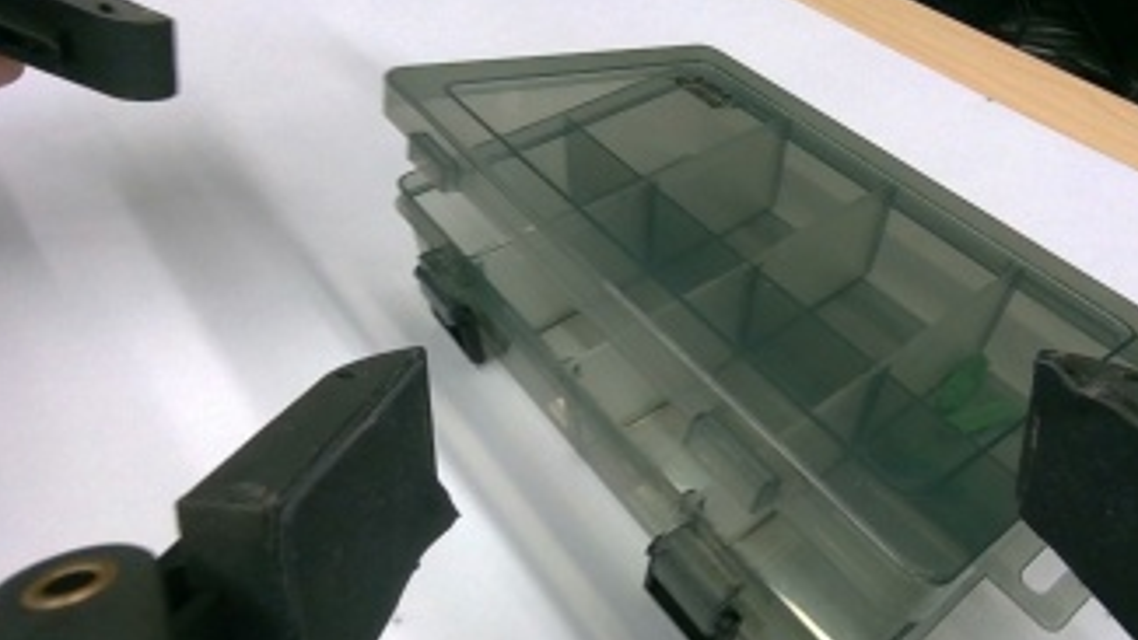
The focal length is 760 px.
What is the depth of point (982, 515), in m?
0.173
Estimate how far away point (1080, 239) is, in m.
0.298
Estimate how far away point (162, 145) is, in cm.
31.7
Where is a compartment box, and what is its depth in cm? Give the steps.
Location: (772, 320)
Edge pixels: (417, 171), (1038, 552)
Apparent span = sqrt((1038 - 417)^2 + (552 - 171)^2) = 729 px
Physical span ≈ 19.6 cm
Distance = focal length * physical span / apparent span = 760 * 19.6 / 729 = 20.4 cm
